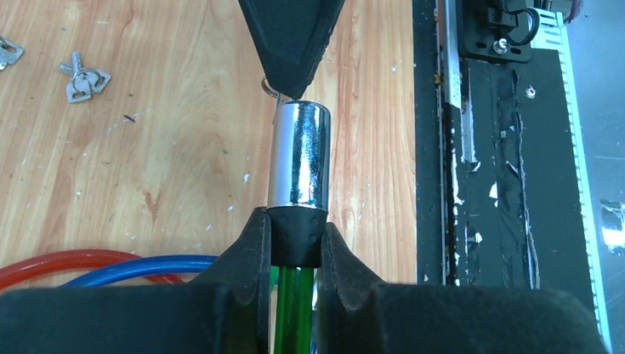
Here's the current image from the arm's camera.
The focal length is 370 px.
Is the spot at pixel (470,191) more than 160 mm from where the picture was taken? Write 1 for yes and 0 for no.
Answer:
1
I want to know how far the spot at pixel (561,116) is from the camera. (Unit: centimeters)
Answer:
The depth is 34.4 cm.
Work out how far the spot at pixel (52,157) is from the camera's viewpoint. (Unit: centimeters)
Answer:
Roughly 26.0 cm from the viewpoint.
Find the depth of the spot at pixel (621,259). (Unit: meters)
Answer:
I'd say 0.313 m.
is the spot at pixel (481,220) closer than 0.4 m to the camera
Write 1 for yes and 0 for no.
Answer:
1
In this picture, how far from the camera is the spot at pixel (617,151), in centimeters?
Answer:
Roughly 34.3 cm from the viewpoint.
